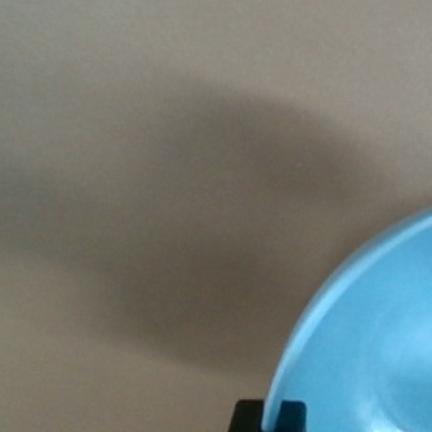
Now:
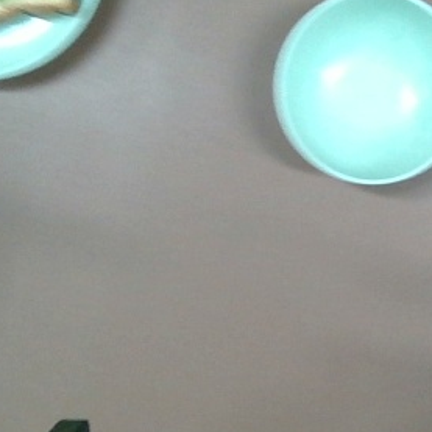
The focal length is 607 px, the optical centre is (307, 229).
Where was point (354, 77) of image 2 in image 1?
out of view
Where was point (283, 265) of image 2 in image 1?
out of view
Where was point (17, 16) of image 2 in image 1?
out of view
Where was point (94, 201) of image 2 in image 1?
out of view
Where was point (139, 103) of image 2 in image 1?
out of view
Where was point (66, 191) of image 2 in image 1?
out of view
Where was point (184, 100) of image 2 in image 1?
out of view
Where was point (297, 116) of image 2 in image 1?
out of view
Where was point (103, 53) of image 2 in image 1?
out of view
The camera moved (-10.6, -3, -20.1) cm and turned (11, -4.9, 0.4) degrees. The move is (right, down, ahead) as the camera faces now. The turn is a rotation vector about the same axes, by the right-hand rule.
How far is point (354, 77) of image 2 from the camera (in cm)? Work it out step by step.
In image 1: out of view, so can't triangulate
Depth by eye ≈ 46.5 cm
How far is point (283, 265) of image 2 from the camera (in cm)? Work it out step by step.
In image 1: out of view, so can't triangulate
Depth by eye ≈ 48.6 cm
